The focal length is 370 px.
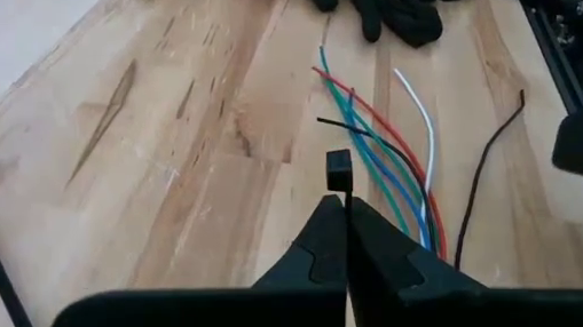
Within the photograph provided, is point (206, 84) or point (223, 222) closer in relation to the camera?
point (223, 222)

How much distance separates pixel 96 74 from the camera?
24.7cm

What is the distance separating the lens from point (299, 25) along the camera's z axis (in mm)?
300

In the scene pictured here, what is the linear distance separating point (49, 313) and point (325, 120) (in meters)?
0.170

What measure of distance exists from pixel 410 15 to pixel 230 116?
7.02 inches

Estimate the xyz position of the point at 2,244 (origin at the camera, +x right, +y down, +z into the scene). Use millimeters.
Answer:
(-132, 37, 177)

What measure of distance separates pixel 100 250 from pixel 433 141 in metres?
0.195

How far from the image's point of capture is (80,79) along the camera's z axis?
24.4 cm

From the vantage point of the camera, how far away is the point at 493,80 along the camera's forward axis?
0.273 meters

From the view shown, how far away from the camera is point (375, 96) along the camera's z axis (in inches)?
9.99

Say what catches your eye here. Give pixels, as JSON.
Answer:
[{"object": "ziptie", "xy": [338, 170]}, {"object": "cables", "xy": [383, 148]}]

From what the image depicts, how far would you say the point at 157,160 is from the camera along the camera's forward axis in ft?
0.687

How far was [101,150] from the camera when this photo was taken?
0.693 ft

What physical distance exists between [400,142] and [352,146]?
0.104 ft

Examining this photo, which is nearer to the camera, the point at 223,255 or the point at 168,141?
the point at 223,255

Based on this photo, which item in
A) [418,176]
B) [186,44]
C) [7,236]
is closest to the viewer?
[7,236]

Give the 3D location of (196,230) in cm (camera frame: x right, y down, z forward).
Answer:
(-4.7, 3.3, 18.6)

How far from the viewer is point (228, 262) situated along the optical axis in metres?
0.178
